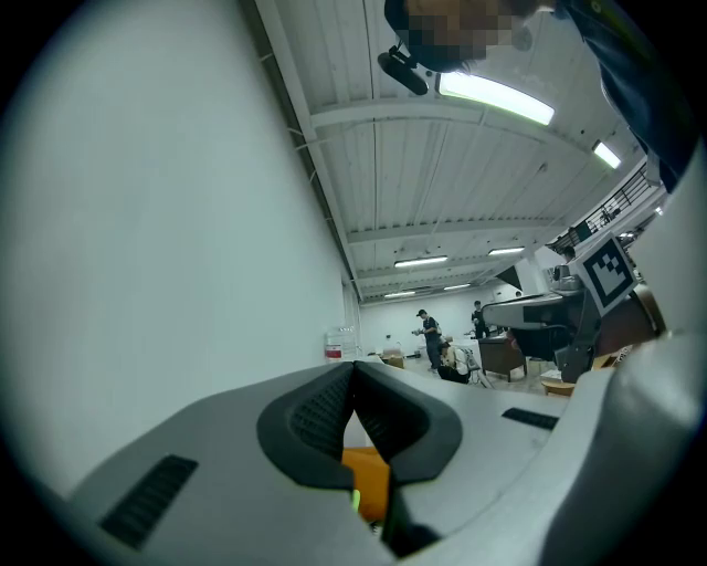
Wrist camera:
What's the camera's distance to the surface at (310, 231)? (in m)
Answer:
1.54 m
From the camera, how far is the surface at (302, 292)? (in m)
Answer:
1.13 m
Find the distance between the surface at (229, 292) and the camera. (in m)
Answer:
0.47 m
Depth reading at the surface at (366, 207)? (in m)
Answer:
2.43 m
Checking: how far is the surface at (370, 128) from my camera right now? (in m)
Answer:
1.28 m
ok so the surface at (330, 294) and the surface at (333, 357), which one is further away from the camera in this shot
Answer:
the surface at (330, 294)
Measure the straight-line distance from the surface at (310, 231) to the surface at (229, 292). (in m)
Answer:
1.18 m
